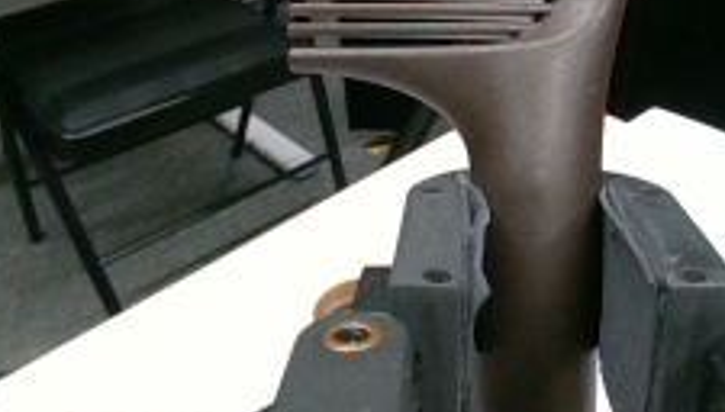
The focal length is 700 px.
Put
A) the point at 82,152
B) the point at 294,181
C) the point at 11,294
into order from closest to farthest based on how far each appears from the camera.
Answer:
the point at 82,152 → the point at 11,294 → the point at 294,181

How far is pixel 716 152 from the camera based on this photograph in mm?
410

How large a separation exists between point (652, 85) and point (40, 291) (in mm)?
1147

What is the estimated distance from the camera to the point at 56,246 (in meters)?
1.438

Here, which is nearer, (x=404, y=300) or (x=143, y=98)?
(x=404, y=300)

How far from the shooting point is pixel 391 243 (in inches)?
15.48

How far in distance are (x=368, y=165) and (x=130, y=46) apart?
1.812ft

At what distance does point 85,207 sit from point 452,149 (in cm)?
120.3

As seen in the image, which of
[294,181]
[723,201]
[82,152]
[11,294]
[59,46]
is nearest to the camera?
[723,201]

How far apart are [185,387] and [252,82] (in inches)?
30.84

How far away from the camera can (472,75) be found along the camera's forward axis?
0.311 feet

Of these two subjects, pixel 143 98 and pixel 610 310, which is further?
pixel 143 98

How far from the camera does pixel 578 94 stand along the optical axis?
93 mm

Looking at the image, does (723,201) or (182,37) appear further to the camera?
(182,37)

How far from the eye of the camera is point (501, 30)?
0.095m

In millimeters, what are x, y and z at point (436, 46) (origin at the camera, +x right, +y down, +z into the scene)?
(10, -22, 96)

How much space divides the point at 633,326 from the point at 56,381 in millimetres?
317

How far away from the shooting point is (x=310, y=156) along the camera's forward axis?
1.536 metres

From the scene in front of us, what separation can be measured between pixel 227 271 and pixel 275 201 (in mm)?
1078

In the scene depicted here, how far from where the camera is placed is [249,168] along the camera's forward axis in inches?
61.70

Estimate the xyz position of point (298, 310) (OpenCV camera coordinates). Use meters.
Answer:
(-0.031, 0.053, 0.361)

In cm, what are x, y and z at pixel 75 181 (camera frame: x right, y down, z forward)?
(-58.1, -4.8, 157.7)

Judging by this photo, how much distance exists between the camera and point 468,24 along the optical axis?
96 millimetres
